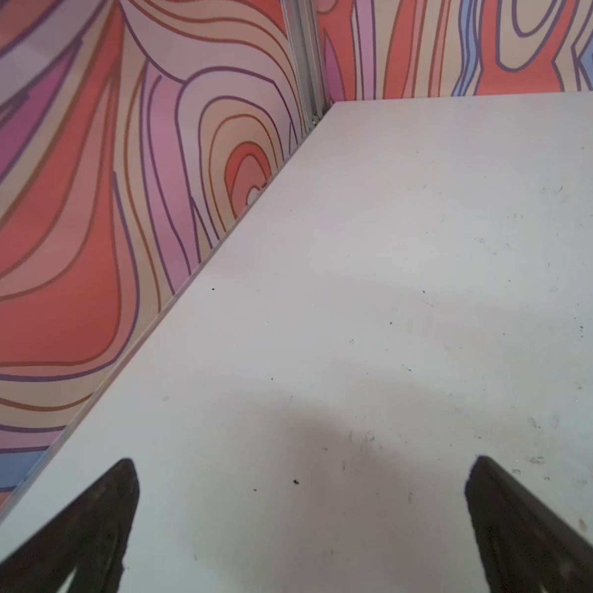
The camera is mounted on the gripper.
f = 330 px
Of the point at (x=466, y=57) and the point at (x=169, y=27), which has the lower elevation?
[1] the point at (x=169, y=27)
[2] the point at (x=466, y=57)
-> 2
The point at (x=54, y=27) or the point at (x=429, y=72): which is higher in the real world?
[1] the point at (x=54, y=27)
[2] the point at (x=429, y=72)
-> 1
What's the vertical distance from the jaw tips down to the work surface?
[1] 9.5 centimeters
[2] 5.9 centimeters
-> 1
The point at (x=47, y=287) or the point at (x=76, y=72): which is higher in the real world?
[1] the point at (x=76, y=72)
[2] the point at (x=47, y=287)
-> 1
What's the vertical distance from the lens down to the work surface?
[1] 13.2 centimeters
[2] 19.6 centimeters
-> 2
